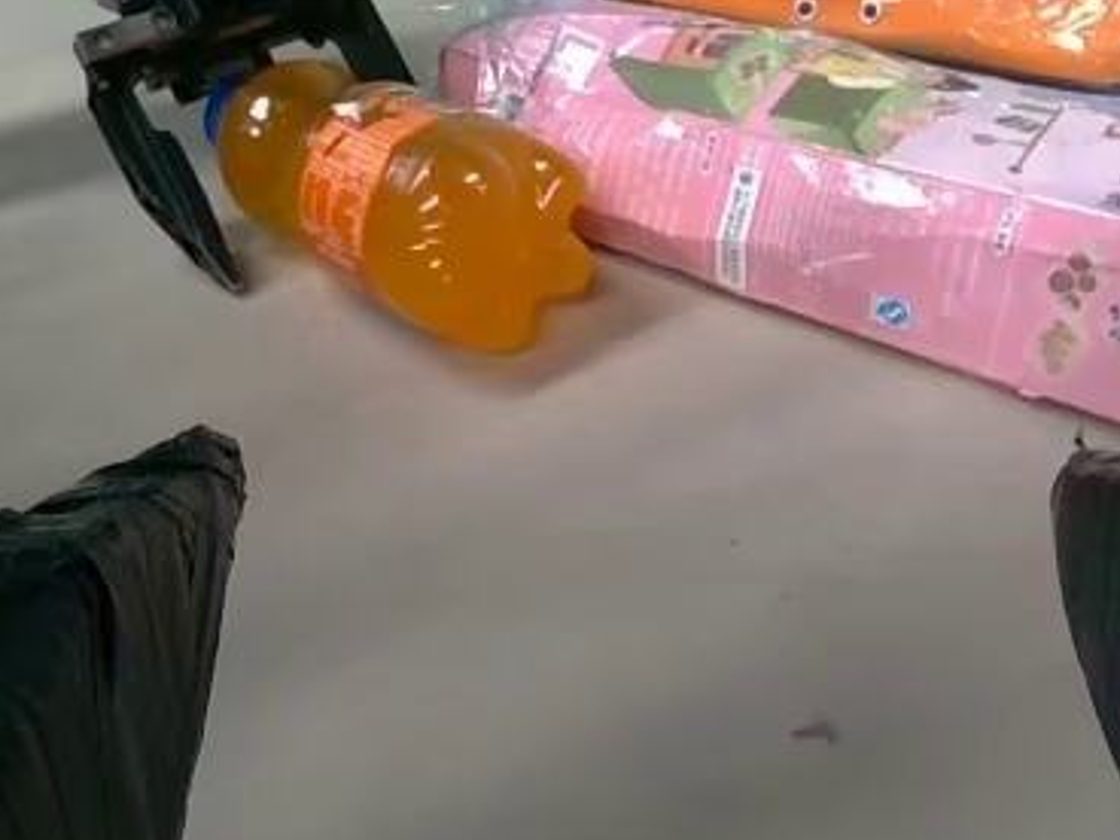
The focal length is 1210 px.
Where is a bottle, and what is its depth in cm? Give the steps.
Location: (424, 199)
Edge pixels: (353, 274), (447, 110)
Apparent span = sqrt((447 - 353)^2 + (274 - 110)^2) = 189 px
Physical span ≈ 5.1 cm
Distance = focal length * physical span / apparent span = 1210 * 5.1 / 189 = 32.7 cm
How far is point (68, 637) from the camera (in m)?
0.068
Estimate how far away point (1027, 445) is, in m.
0.286
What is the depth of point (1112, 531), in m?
0.093
